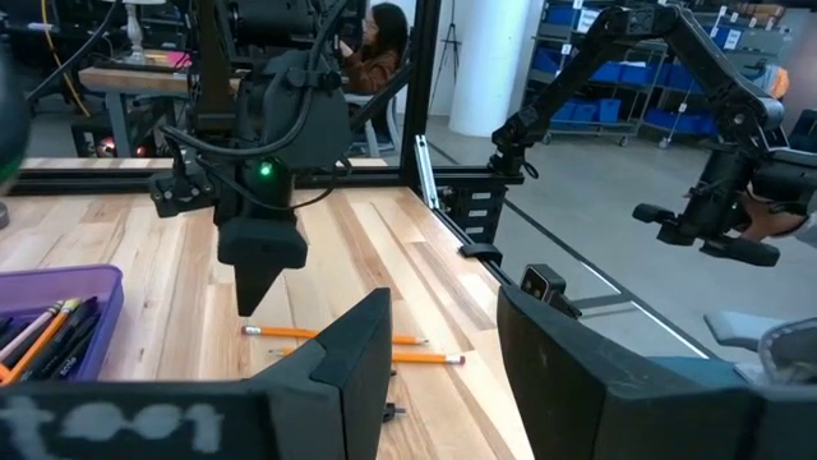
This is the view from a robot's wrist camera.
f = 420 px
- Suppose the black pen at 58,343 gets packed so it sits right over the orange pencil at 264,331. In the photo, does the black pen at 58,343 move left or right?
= right
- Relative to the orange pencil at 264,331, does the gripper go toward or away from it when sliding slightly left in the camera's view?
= toward
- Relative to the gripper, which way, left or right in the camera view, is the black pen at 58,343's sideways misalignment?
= left
